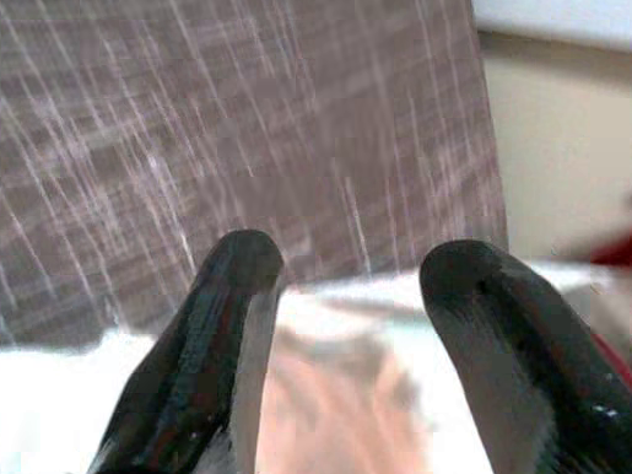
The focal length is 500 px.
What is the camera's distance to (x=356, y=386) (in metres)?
0.211

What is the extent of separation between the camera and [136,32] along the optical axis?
0.236 meters

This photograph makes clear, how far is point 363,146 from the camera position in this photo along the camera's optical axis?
314 millimetres

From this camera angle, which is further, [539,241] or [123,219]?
[539,241]

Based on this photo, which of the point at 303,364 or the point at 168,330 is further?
the point at 303,364

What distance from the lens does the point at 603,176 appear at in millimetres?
348

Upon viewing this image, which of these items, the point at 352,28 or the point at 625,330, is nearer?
the point at 625,330

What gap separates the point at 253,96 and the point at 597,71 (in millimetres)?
230

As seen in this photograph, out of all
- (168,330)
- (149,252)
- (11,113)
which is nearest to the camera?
(168,330)

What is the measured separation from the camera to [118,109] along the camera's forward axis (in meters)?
0.234

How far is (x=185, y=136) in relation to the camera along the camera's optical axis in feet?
0.837

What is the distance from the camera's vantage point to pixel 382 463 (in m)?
0.187

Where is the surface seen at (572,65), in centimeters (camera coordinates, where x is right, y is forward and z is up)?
(17.7, 33.8, 11.8)

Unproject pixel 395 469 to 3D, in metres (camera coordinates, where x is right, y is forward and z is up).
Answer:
(0.030, 0.185, -0.086)

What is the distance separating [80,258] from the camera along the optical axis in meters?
0.231

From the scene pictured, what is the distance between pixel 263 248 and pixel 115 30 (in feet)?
0.623

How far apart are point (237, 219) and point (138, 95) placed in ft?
0.268

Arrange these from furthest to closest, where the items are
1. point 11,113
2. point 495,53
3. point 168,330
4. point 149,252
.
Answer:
point 495,53
point 149,252
point 11,113
point 168,330

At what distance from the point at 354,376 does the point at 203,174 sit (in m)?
0.129

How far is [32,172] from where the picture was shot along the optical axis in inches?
8.47

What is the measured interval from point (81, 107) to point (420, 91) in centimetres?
20.8

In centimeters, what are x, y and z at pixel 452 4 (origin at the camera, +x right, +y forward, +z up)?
(9.1, 33.0, 15.6)

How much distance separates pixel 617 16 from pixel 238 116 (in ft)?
0.769
